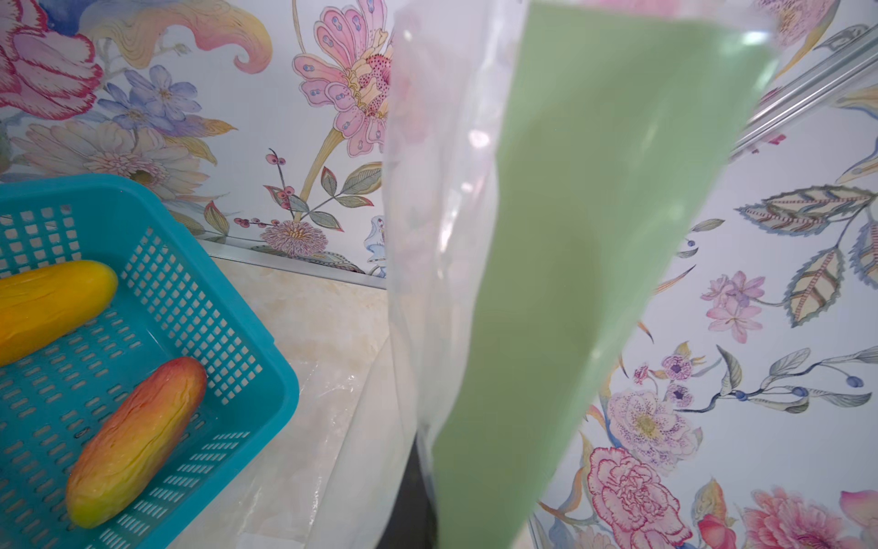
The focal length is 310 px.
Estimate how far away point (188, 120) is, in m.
0.291
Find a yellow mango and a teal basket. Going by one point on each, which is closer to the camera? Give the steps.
Yellow mango: at (132, 444), depth: about 24.1 cm
Teal basket: at (178, 311), depth: about 30.5 cm
Compare the depths: 24.1 < 30.5
Answer: yellow mango
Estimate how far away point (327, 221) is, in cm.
44.4
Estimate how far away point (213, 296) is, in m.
0.287
